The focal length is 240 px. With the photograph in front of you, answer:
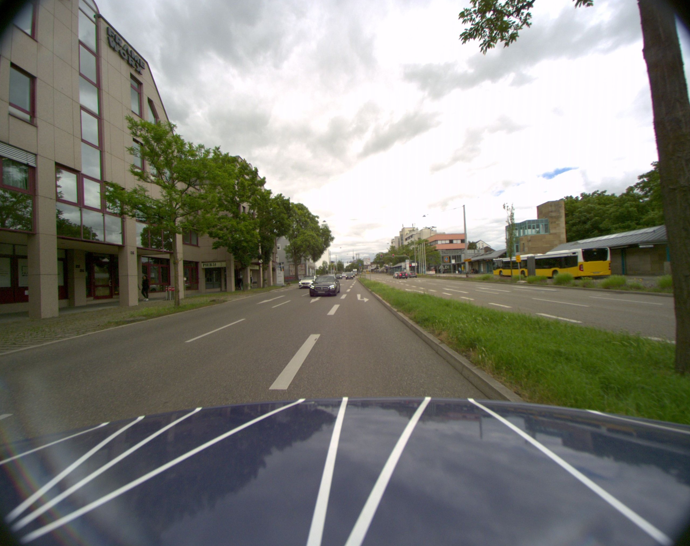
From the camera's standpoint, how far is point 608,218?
47.0 m

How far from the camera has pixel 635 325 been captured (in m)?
6.85

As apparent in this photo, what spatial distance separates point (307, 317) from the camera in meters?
9.52

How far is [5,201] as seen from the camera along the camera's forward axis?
30.4 ft

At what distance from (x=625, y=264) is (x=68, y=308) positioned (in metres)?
46.2

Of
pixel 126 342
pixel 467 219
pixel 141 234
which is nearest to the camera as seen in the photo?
pixel 126 342

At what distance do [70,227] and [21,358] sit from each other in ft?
29.3

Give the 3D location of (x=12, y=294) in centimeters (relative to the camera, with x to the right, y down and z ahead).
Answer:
(-1595, 103, 1172)

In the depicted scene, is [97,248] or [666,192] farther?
[97,248]

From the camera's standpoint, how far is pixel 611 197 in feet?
177

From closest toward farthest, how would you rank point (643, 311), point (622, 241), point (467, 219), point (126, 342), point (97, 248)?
point (126, 342) → point (643, 311) → point (97, 248) → point (622, 241) → point (467, 219)

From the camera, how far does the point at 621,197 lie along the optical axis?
4533 centimetres

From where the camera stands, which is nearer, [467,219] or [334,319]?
[334,319]

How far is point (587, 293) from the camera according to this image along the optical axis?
14807 millimetres

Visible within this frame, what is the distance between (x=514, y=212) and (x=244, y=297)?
90.8 ft

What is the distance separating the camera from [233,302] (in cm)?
1536

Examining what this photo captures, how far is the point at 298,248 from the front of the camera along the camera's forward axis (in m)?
45.8

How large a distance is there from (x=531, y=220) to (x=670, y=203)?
1831 inches

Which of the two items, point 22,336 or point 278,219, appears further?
point 278,219

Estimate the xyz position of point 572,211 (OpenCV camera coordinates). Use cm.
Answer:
(5074, -1376, 5472)

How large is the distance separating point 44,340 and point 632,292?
25.6 m

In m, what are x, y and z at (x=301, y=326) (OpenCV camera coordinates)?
(-1.45, 1.75, 8.06)

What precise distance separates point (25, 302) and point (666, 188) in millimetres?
21791
